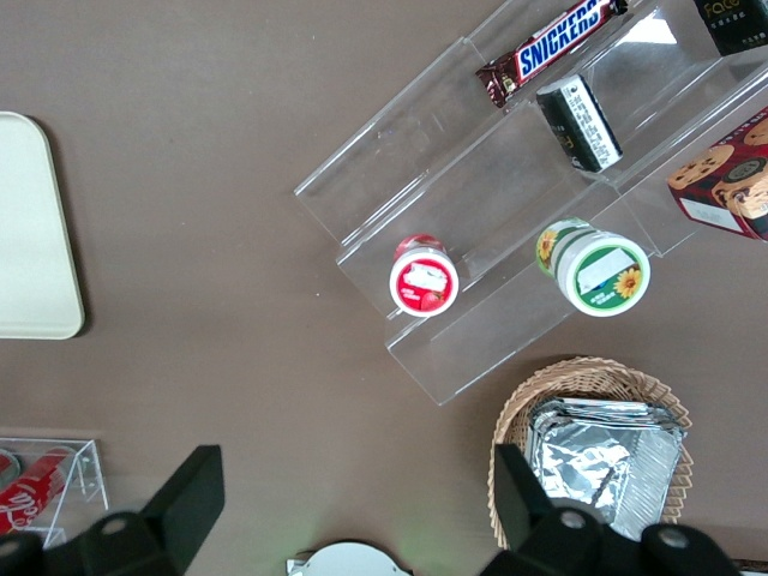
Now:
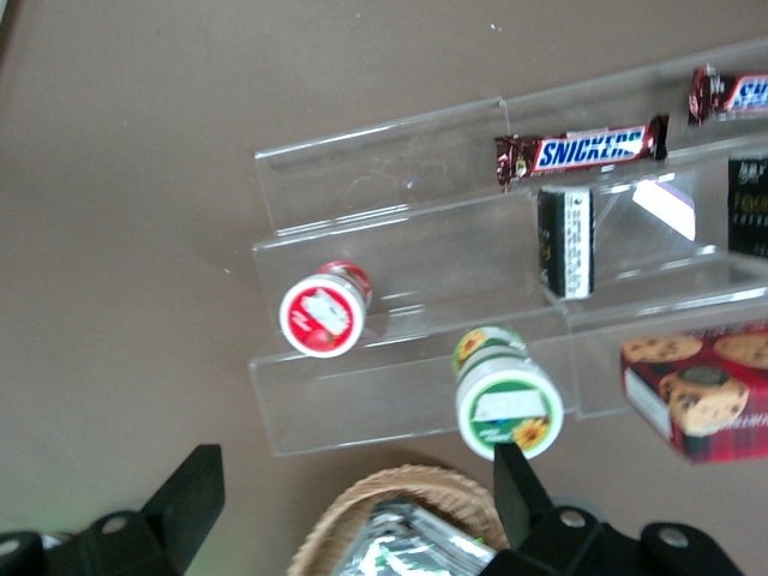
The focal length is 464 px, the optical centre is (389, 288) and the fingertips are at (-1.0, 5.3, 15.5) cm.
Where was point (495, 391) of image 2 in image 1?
[586, 265]
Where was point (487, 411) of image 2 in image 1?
[588, 282]
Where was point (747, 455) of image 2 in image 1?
out of view
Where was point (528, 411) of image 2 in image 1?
[619, 266]
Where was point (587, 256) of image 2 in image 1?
[603, 127]
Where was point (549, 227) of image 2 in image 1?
[560, 122]
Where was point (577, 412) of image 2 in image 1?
[658, 251]
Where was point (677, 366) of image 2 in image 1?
[720, 173]
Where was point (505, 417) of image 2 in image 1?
[604, 279]
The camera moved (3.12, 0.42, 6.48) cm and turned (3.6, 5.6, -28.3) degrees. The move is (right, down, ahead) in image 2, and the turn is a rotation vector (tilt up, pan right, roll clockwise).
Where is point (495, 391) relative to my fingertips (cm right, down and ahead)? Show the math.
In image 1: (586, 265)
Lens distortion: small, but the parallax is too slight for a reliable depth
Depth by eye ≈ 24.4 cm
Right of the camera = (x - centre x) * depth / focal length = (495 - 389) * 24.4 / 464 = 5.6 cm
Down from the camera = (y - centre y) * depth / focal length = (391 - 288) * 24.4 / 464 = 5.4 cm
From the fingertips = (right, down, depth) - fingertips = (5.6, 5.4, 24.4) - (-1.0, 5.3, 15.5) = (6.6, 0.1, 8.9) cm
Would the fingertips close on that exact spot? no
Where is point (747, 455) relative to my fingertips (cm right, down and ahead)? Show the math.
In image 1: out of view, so can't triangulate
Depth by eye ≈ 23.6 cm
Right of the camera ≈ 18.4 cm
Down from the camera ≈ 8.6 cm
From the fingertips = (right, down, depth) - fingertips = (18.4, 8.6, 23.6) - (-1.0, 5.3, 15.5) = (19.4, 3.3, 8.1) cm
Would the fingertips close on that exact spot? no
